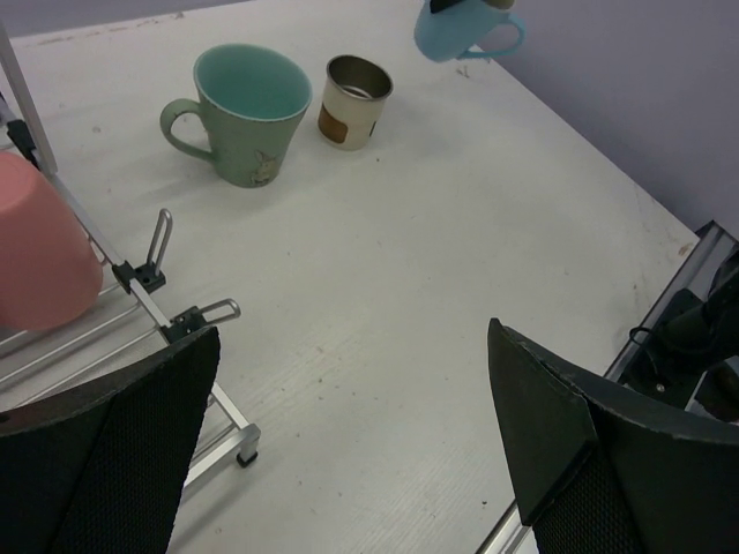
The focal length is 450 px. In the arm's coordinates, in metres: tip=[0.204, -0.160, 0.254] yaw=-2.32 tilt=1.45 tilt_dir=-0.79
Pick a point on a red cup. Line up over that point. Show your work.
Red cup: pixel (50, 266)
Where the gripper would land: (273, 487)
Gap right in the picture ~ -0.161 m
Gap up in the picture ~ 0.101 m
Picture right, in the arm's axes = (cos(yaw), sin(yaw)) = (cos(-2.32), sin(-2.32)) = (-0.681, -0.732)
Picture up, in the arm's axes = (-sin(yaw), cos(yaw)) = (0.732, -0.681)
Move = gap right * picture right + gap up * picture up = -0.161 * (-0.681, -0.732) + 0.101 * (0.732, -0.681) = (0.184, 0.049) m
Goal = tip + move = (0.204, -0.160) + (0.184, 0.049) = (0.388, -0.111) m
Distance to move = sqrt(0.184**2 + 0.049**2) = 0.190 m
Lined up already (within 0.02 m)? 0.190 >= 0.02, so no
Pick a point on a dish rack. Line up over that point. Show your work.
Dish rack: pixel (27, 352)
Where the gripper would land: (273, 487)
Gap right in the picture ~ -0.197 m
Gap up in the picture ~ 0.086 m
Picture right, in the arm's axes = (cos(yaw), sin(yaw)) = (cos(-2.32), sin(-2.32)) = (-0.681, -0.732)
Picture up, in the arm's axes = (-sin(yaw), cos(yaw)) = (0.732, -0.681)
Move = gap right * picture right + gap up * picture up = -0.197 * (-0.681, -0.732) + 0.086 * (0.732, -0.681) = (0.197, 0.086) m
Goal = tip + move = (0.204, -0.160) + (0.197, 0.086) = (0.401, -0.074) m
Distance to move = sqrt(0.197**2 + 0.086**2) = 0.215 m
Lined up already (within 0.02 m)? 0.215 >= 0.02, so no
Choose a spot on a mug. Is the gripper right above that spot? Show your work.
Mug: pixel (252, 89)
Where the gripper would land: (273, 487)
Gap right in the picture ~ -0.074 m
Gap up in the picture ~ 0.359 m
Picture right, in the arm's axes = (cos(yaw), sin(yaw)) = (cos(-2.32), sin(-2.32)) = (-0.681, -0.732)
Picture up, in the arm's axes = (-sin(yaw), cos(yaw)) = (0.732, -0.681)
Move = gap right * picture right + gap up * picture up = -0.074 * (-0.681, -0.732) + 0.359 * (0.732, -0.681) = (0.313, -0.190) m
Goal = tip + move = (0.204, -0.160) + (0.313, -0.190) = (0.517, -0.350) m
Distance to move = sqrt(0.313**2 + (-0.190)**2) = 0.366 m
Lined up (within 0.02 m)? 0.366 >= 0.02, so no
